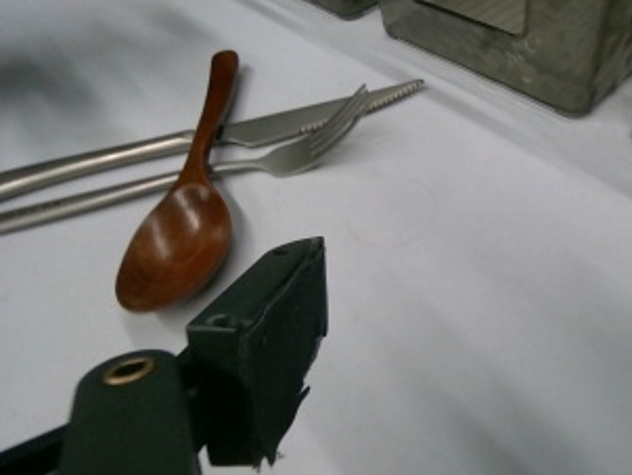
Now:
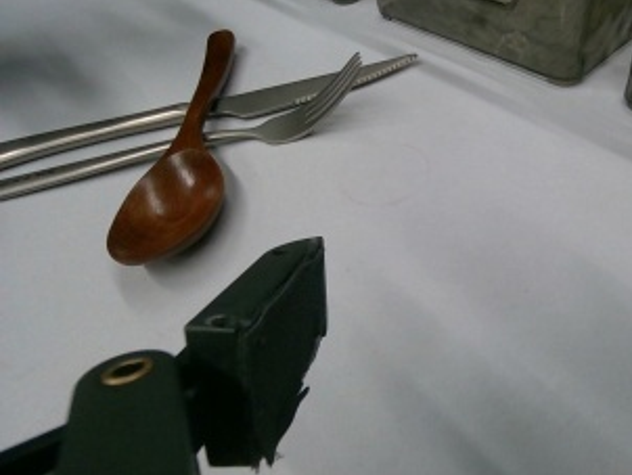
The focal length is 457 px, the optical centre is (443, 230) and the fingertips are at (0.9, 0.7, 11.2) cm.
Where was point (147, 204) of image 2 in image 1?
[154, 243]
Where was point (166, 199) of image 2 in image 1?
[173, 237]
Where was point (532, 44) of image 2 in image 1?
[541, 74]
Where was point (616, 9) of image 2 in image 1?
[626, 39]
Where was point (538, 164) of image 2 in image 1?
[546, 204]
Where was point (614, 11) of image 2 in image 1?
[624, 42]
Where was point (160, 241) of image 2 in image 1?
[169, 285]
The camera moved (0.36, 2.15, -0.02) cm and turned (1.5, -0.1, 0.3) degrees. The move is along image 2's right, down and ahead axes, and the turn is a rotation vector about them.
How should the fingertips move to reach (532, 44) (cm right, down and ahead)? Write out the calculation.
In image 1: (541, 74)
Lens distortion: small
With the camera's turn undone = (541, 74) rotated by (-1.5, 0.1, -0.3) degrees = (540, 87)
Disparity in y = 87 - 44 = 43 px
Pixels from centre = 87 - 230 = -143 px
Depth = (focal length × move down - pixels from centre × move ahead) / disparity = (457 × 2.15 - (-143) × (-0.02)) / 43 = (982.55 - 2.86) / 43 = 979.69 / 43 = 22.8 cm
Right of the camera = (x - centre x) × depth / focal length = (532 - 443) × 22.8 / 457 = 4.4 cm
Down from the camera = (y - centre y) × depth / focal length = (44 - 230) × 22.8 / 457 = -9.3 cm
From the fingertips = (right, down, depth) - fingertips = (4.4, -9.3, 22.8) - (0.9, 0.7, 11.2) = (3.5, -10.0, 11.6) cm
Between the fingers? no
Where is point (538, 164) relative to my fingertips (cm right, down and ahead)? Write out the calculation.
In image 1: (546, 204)
Lens distortion: small
With the camera's turn undone = (546, 204) rotated by (-1.5, 0.1, -0.3) degrees = (547, 215)
Disparity in y = 215 - 164 = 51 px
Pixels from centre = 215 - 230 = -15 px
Depth = (focal length × move down - pixels from centre × move ahead) / disparity = (457 × 2.15 - (-15) × (-0.02)) / 51 = (982.55 - 0.3) / 51 = 982.25 / 51 = 19.3 cm
Right of the camera = (x - centre x) × depth / focal length = (538 - 443) × 19.3 / 457 = 4.0 cm
Down from the camera = (y - centre y) × depth / focal length = (164 - 230) × 19.3 / 457 = -2.8 cm
From the fingertips = (right, down, depth) - fingertips = (4.0, -2.8, 19.3) - (0.9, 0.7, 11.2) = (3.1, -3.5, 8.1) cm
Between the fingers? no
